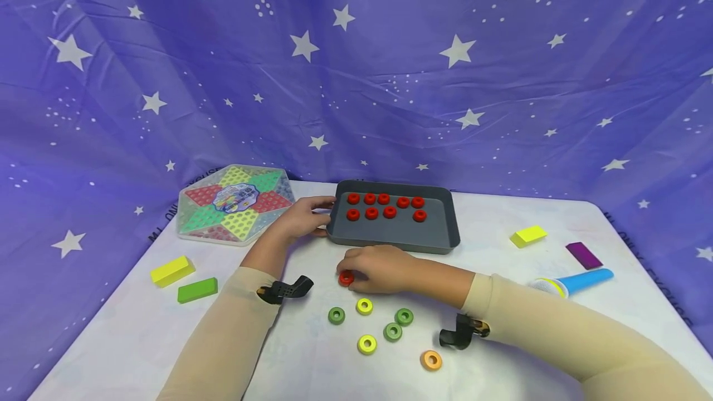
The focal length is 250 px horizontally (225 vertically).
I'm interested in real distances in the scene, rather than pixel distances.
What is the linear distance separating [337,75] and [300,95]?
0.089 m

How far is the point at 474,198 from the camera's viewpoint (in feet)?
2.131

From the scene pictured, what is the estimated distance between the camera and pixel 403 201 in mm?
591

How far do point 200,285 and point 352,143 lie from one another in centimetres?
42.4

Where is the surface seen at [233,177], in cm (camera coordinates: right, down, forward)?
(-31.8, -6.8, 66.1)

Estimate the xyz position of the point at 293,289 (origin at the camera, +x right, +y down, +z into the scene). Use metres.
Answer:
(-0.098, 0.155, 0.399)

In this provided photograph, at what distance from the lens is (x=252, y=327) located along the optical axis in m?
0.362

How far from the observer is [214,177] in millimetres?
657

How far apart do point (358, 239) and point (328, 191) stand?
0.214 m

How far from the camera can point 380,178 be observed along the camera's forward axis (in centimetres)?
64.1

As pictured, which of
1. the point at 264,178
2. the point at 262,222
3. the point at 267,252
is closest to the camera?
the point at 267,252

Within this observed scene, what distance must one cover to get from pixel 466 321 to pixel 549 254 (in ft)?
0.949

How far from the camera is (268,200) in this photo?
0.603 metres

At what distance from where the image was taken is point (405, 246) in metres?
0.533

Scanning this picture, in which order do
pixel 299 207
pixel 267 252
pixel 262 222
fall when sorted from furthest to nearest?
pixel 262 222
pixel 299 207
pixel 267 252

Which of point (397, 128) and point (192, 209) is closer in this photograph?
point (397, 128)

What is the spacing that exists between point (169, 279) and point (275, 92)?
426mm

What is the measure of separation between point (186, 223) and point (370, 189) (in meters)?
0.419

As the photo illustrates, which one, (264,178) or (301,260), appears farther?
(264,178)

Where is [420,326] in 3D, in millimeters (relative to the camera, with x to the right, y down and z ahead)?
(109, 232, 423)

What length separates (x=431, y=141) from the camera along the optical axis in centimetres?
50.3

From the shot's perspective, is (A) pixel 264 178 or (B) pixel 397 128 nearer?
(B) pixel 397 128

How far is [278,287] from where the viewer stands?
0.398 meters
